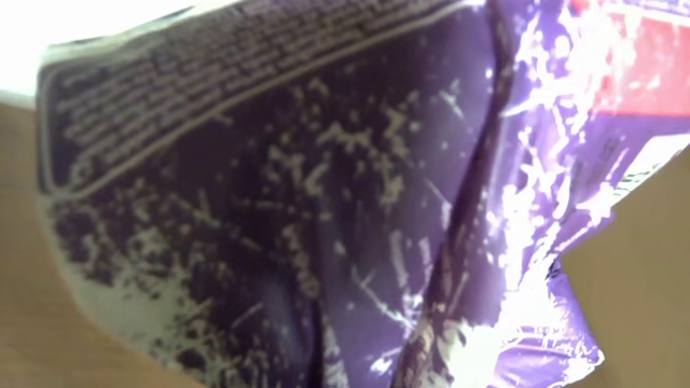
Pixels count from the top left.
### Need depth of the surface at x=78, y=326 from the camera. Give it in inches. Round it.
Depth: 14 inches.

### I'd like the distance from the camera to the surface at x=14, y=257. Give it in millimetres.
Maybe 361 millimetres.

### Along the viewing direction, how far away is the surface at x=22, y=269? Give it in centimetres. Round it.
It's roughly 36 centimetres from the lens.

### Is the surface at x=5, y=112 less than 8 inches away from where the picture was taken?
No

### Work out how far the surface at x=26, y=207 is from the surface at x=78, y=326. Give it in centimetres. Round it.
roughly 15 centimetres

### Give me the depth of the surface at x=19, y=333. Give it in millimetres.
I'd estimate 334 millimetres.

